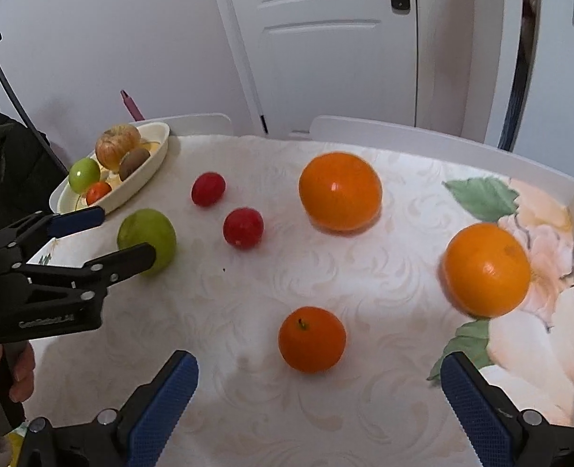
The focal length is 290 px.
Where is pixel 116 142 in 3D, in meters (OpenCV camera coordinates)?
(-0.237, -0.131, 0.338)

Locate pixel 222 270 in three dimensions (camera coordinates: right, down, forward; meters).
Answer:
(-0.050, 0.027, 0.216)

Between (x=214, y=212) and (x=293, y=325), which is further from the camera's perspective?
(x=214, y=212)

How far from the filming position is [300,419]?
0.133 m

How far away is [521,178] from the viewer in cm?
19.1

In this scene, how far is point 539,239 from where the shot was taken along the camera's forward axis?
0.539 ft

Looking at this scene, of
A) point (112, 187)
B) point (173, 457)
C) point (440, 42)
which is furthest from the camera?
point (440, 42)

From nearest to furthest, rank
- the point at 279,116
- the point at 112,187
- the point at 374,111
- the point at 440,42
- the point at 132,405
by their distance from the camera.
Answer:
1. the point at 132,405
2. the point at 112,187
3. the point at 440,42
4. the point at 374,111
5. the point at 279,116

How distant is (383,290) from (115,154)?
0.376 m

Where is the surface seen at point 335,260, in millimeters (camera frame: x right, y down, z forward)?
(34, 19, 198)

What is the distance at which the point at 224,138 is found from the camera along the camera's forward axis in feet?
1.155

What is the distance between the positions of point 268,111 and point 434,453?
1.479 meters

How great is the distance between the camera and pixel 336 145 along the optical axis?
0.930 ft

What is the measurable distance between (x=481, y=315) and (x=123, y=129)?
45.6 centimetres

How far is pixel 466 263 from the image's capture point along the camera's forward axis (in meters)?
0.136

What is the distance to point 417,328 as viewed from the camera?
0.152 meters

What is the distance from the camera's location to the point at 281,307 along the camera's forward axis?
0.184 meters

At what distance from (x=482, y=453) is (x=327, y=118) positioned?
28.0cm

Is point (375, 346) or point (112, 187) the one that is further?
point (112, 187)

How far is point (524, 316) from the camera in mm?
133

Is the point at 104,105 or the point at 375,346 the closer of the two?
the point at 375,346

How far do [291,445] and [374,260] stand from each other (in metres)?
0.130

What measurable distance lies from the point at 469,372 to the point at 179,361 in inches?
4.02
